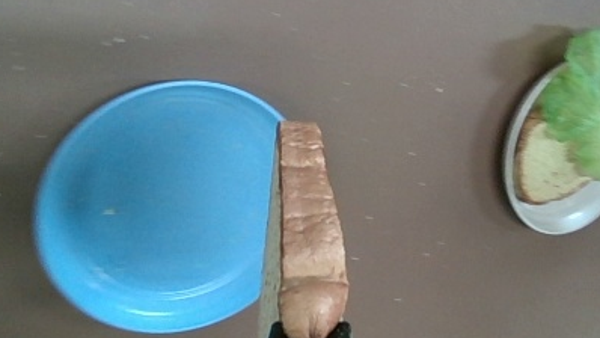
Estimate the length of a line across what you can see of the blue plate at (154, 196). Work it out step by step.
Real span ~ 18.8 cm
Edges: (137, 331), (167, 84)
Span in the image = sqrt((167 - 137)**2 + (331 - 84)**2) = 249 px
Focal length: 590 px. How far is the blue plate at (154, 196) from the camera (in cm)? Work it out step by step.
Depth = focal length * real span / span in the image = 590 * 18.8 / 249 = 44.5 cm
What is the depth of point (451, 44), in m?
0.53
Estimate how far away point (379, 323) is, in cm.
58.0
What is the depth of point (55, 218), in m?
0.39
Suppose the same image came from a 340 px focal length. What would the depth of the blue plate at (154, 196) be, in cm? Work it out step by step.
Depth = focal length * real span / span in the image = 340 * 18.8 / 249 = 25.7 cm
